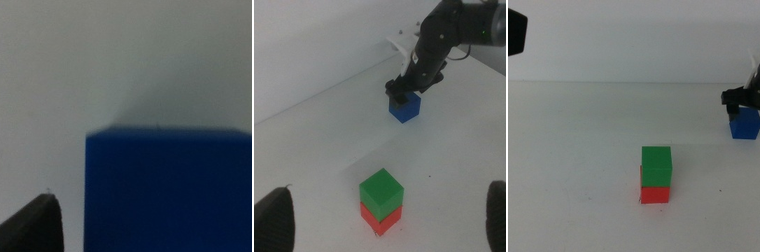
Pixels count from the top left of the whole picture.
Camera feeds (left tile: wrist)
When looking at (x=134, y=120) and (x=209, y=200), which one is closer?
(x=209, y=200)

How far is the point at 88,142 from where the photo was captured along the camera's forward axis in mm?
167

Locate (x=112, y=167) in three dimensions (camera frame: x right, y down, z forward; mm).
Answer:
(-4, 12, 125)

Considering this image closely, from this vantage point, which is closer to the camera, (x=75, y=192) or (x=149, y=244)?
(x=149, y=244)

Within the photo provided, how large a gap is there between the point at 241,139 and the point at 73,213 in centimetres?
7.7

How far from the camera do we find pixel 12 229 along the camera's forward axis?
98 millimetres

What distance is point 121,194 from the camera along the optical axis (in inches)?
4.90

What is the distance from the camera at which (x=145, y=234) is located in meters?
0.124

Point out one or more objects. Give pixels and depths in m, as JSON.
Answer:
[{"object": "blue cube", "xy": [178, 205], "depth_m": 0.123}]

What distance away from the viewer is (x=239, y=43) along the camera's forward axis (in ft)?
0.538

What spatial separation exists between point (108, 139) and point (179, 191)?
2.6 centimetres

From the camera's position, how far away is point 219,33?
0.164m

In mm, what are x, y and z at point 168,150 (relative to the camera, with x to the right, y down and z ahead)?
(13, 7, 123)

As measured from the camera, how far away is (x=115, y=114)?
17.1cm

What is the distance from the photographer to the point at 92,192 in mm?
125

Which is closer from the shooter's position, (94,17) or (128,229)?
(128,229)

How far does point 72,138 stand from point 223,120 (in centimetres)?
6.2
